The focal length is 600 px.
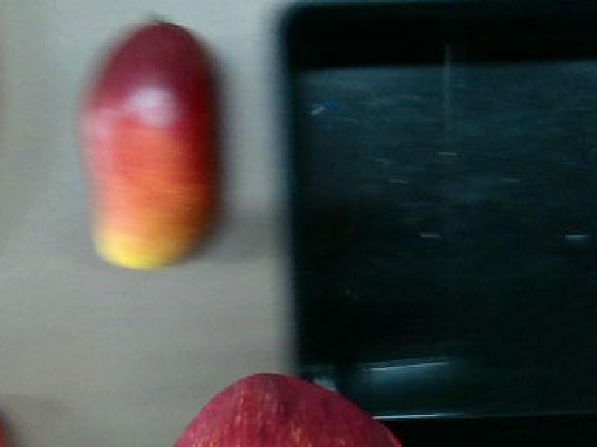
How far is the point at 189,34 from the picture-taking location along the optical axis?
0.937 feet

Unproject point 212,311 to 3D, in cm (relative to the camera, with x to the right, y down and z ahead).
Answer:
(-5.0, 5.2, 35.0)

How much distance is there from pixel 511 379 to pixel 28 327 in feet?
0.954

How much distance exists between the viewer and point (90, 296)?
35.1 centimetres

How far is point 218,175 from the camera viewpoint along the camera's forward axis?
11.97 inches

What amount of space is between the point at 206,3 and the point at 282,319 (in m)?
0.175

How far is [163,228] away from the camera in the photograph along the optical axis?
0.953 ft

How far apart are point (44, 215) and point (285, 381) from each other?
0.753 ft

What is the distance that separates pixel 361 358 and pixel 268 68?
0.172 meters

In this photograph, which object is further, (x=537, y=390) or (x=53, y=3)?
(x=537, y=390)

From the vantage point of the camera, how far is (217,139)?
29.6cm

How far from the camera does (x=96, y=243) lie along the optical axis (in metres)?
0.344

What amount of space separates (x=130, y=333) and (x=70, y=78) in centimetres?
14.6

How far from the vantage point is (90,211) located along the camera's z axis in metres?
0.340

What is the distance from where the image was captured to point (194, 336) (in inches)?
13.93

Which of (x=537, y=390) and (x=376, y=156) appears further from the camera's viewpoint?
(x=537, y=390)

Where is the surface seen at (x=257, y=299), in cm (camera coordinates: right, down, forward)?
(-2.4, 4.4, 34.8)

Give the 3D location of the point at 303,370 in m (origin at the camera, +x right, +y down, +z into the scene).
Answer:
(0.003, 0.088, 0.353)

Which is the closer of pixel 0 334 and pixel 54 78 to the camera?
pixel 54 78

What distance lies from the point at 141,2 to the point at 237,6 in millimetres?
49

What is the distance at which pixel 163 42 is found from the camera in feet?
0.908
